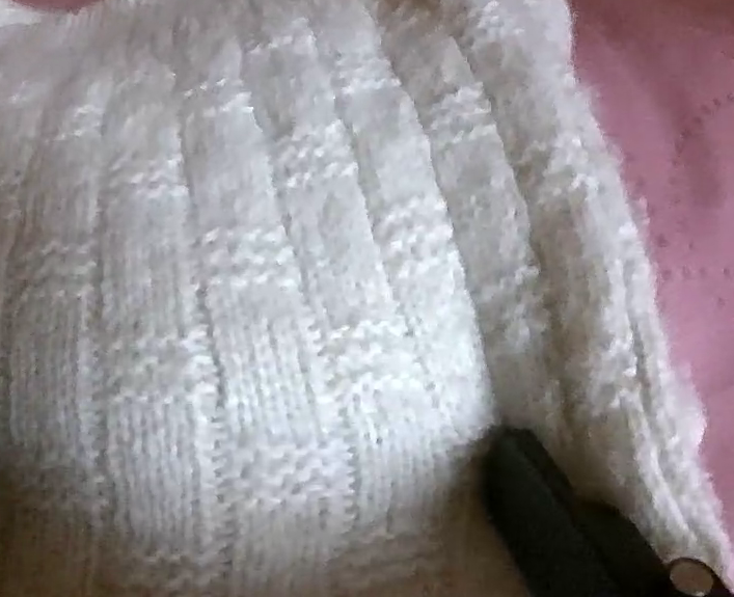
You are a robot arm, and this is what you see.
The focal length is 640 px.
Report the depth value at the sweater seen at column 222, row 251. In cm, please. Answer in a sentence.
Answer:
Looking through the camera, the sweater seen at column 222, row 251 is about 11.3 centimeters away.
